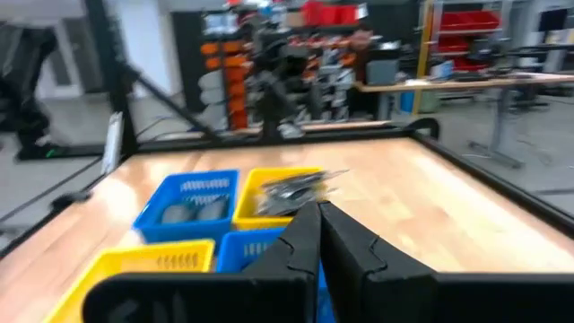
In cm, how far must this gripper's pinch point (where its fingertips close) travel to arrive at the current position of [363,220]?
29.9

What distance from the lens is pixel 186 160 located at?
1.958 ft

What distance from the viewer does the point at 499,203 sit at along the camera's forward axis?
41.5 cm

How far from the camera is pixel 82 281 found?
25.9 centimetres

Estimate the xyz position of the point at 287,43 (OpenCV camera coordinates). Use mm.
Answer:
(-1, -216, 523)

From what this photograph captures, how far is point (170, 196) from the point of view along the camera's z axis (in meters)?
0.426

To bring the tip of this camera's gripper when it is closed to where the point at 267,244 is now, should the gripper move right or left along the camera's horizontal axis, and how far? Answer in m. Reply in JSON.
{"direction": "left", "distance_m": 0.032}

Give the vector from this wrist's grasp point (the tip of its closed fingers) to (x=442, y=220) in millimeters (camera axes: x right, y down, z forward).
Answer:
(193, 56, 271)

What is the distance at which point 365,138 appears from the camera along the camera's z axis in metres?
0.684

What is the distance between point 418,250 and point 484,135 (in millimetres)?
3476

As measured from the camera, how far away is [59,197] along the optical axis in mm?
457

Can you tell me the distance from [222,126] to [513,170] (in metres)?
2.723

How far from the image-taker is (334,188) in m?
0.469

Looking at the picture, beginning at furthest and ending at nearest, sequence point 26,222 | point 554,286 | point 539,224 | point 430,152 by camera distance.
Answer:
1. point 430,152
2. point 26,222
3. point 539,224
4. point 554,286

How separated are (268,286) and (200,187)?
17.42 inches

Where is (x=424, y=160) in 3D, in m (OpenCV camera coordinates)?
(0.267, -0.006, 0.566)

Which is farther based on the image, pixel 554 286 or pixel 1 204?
pixel 1 204

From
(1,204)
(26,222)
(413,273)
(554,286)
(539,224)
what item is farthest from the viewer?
(1,204)

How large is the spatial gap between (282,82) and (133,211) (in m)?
0.327

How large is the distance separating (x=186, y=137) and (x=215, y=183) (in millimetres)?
314

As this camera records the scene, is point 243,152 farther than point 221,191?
Yes

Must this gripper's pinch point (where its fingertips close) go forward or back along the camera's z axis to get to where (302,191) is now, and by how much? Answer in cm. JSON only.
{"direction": "forward", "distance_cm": 26.1}

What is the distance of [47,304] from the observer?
274 millimetres

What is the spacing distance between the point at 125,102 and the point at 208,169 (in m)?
0.298

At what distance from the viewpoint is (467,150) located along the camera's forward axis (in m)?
2.858

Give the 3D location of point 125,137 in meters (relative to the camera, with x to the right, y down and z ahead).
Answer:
(-0.376, -0.059, 0.666)
